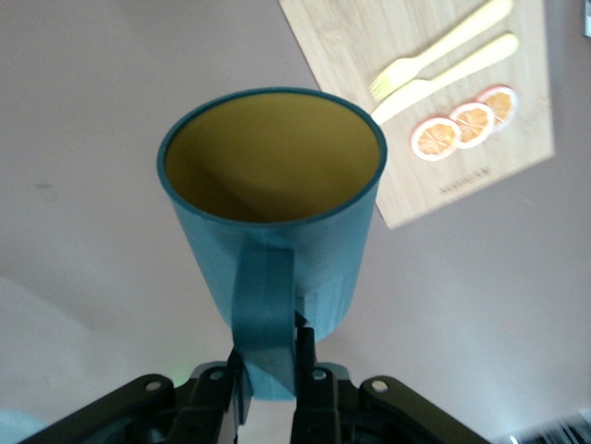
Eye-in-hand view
Which is physically smaller: the mug @ (270, 171), or the handle @ (263, 301)?
A: the handle
B: the mug
=> A
Quick one: is the handle @ (263, 301) closer to the lens than the mug @ (270, 171), or farther?
A: closer
B: farther
=> A
To be placed on the handle @ (263, 301), does the mug @ (270, 171) have to go down or up in the frame?
A: down
B: up
=> A
